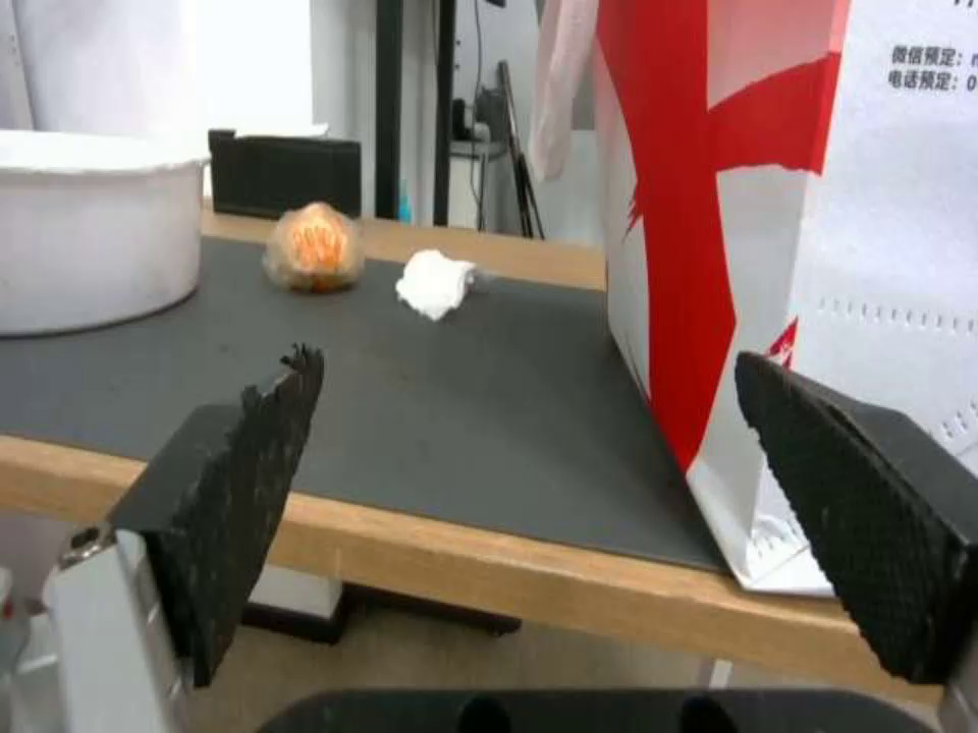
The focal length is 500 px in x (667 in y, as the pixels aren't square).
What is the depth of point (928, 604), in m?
0.072
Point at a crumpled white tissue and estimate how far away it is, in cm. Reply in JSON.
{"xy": [435, 283], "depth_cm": 49.7}
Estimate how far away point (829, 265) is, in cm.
18.4
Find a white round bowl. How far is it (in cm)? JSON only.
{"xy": [93, 229], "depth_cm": 34.3}
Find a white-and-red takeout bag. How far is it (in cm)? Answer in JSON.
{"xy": [816, 205], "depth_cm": 18.0}
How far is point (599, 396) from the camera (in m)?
0.351
